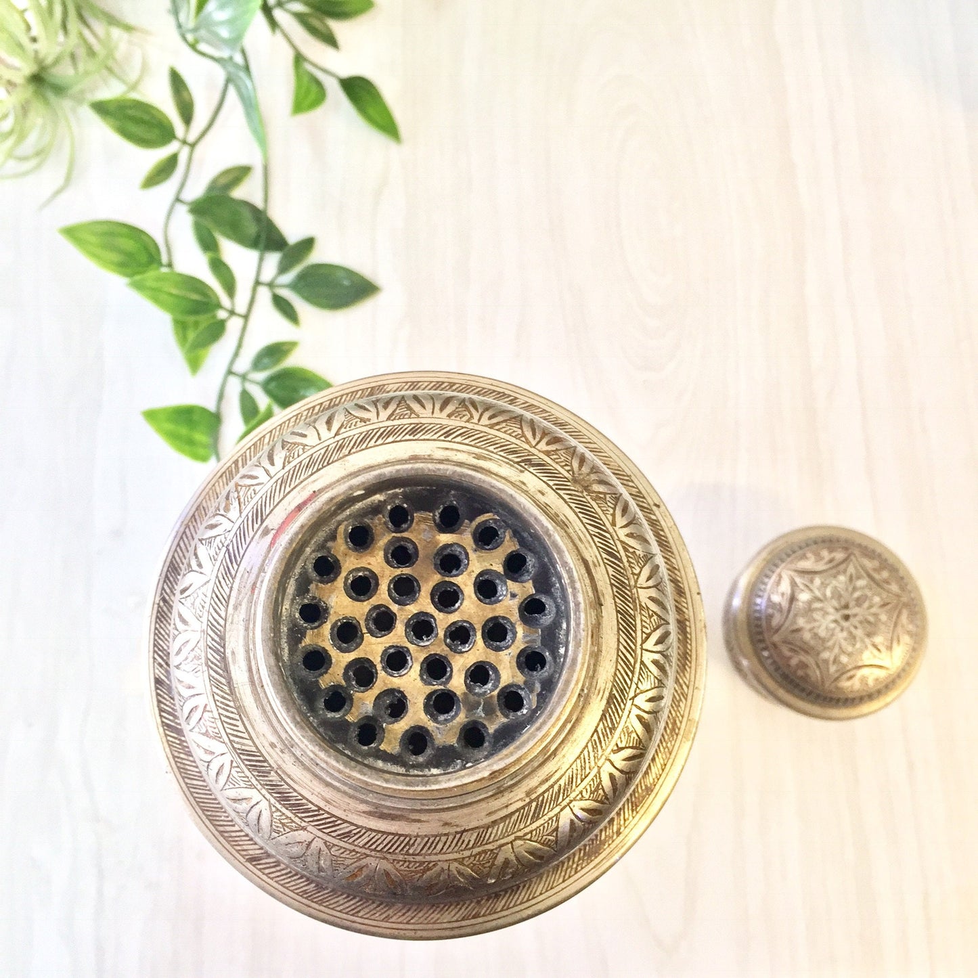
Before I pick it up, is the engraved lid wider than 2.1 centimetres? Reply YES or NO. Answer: YES
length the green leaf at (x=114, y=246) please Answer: 3.1 centimetres
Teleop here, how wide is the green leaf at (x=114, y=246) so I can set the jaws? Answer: 1.5 centimetres
